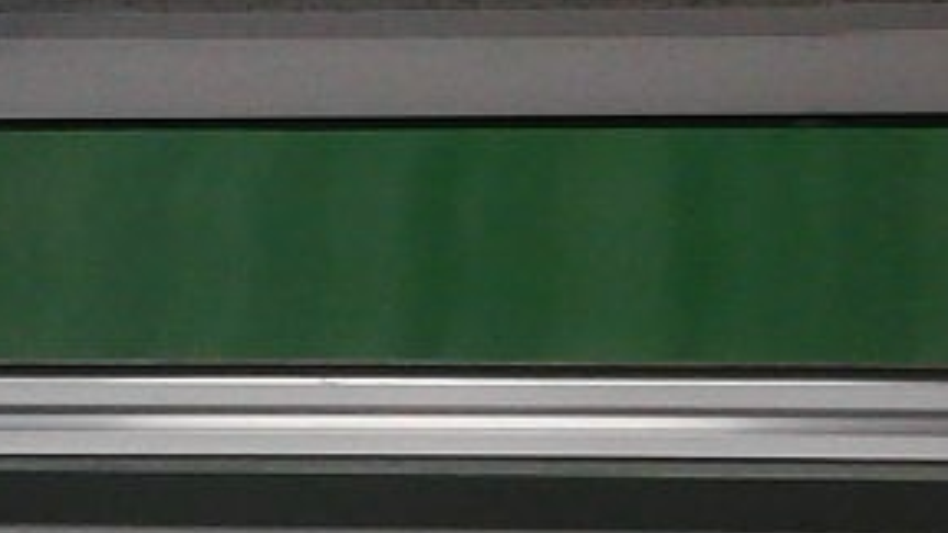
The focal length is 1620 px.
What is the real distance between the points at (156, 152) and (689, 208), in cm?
16.1
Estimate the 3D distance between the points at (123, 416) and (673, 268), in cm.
13.6
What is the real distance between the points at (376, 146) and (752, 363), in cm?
16.7
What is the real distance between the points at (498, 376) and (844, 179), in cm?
14.0
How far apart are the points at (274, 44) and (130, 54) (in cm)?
6.2
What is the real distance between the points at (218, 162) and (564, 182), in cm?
10.1
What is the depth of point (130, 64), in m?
0.692
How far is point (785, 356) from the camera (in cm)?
35.7
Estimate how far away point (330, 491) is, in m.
0.437
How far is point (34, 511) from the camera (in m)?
0.431
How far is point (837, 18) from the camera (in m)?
0.673
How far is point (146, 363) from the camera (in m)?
0.361
